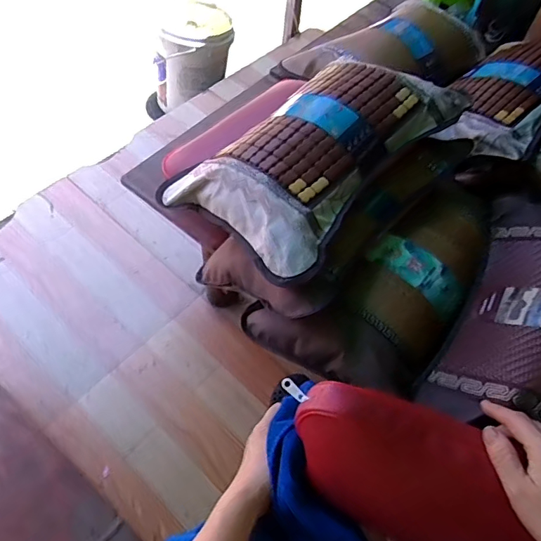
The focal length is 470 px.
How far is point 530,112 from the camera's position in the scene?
0.898 metres

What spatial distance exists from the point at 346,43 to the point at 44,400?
105.8cm

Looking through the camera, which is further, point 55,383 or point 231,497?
point 55,383

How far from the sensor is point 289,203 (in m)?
0.635

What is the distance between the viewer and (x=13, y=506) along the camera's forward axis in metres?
0.588

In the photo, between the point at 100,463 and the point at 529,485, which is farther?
the point at 100,463

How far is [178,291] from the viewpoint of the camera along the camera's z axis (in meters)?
1.236

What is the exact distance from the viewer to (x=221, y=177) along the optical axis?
0.676 m

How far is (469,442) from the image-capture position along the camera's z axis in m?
0.415

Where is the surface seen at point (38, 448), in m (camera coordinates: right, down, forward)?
(-0.309, 0.238, 0.624)

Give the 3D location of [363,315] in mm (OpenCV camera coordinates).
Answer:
(134, 65, 672)

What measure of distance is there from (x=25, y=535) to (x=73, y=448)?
1.616 ft

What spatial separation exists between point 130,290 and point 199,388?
1.076 feet

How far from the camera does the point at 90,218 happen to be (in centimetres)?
135.9

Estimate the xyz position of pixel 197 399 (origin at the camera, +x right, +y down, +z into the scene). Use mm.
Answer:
(-172, 302, 1094)

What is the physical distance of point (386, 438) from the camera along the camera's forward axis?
1.312 feet

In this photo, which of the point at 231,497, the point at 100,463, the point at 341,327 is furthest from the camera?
the point at 100,463

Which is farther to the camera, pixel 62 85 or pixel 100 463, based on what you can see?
pixel 62 85

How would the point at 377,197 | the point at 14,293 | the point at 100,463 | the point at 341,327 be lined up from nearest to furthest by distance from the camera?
the point at 341,327
the point at 377,197
the point at 100,463
the point at 14,293

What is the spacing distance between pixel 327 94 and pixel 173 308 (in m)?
0.698

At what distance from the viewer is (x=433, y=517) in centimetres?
40.9

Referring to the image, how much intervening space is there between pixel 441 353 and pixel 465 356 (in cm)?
3.2

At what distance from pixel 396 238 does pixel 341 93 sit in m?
0.246
